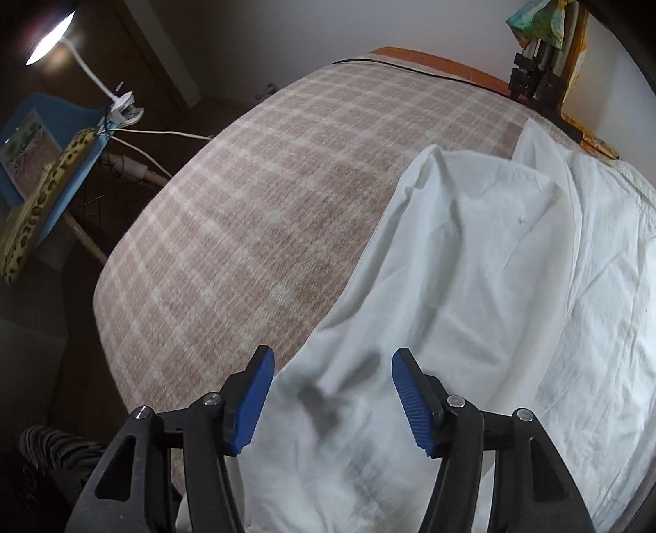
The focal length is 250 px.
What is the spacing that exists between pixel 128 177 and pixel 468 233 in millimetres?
791

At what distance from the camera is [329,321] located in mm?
147

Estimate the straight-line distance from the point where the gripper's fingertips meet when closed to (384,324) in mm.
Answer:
33

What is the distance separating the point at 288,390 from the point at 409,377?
3.03 inches

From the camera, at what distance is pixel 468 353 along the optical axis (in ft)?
0.399

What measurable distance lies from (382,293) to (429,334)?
3.6 centimetres

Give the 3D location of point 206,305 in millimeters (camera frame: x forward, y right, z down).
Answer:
(176, -92, 18)

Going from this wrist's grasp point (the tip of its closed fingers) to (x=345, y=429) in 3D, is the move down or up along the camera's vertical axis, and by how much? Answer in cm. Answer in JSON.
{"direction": "down", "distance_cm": 4.5}

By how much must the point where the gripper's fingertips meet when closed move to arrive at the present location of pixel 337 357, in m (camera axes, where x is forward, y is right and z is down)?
(0.008, 0.004, 0.006)

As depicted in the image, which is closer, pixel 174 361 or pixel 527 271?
pixel 527 271

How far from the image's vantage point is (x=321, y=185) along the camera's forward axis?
195mm

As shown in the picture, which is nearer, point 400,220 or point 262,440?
point 262,440

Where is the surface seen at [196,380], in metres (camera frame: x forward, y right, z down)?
(0.157, -0.096, 0.072)

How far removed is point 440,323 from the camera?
5.25 inches

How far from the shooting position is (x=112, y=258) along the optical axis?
0.233 meters

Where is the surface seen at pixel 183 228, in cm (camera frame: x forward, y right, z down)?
(21.2, -14.0, -5.1)

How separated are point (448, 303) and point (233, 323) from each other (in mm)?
141

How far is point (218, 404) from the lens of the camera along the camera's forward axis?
0.070 m

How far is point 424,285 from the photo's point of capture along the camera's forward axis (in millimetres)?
139

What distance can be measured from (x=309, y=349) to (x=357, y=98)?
277 millimetres

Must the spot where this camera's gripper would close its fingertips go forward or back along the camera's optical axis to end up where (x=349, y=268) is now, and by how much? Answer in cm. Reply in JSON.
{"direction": "forward", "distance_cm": 3.5}

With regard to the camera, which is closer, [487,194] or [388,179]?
[487,194]

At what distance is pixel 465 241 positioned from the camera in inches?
5.64

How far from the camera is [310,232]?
0.180m

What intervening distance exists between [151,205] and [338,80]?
0.980 ft
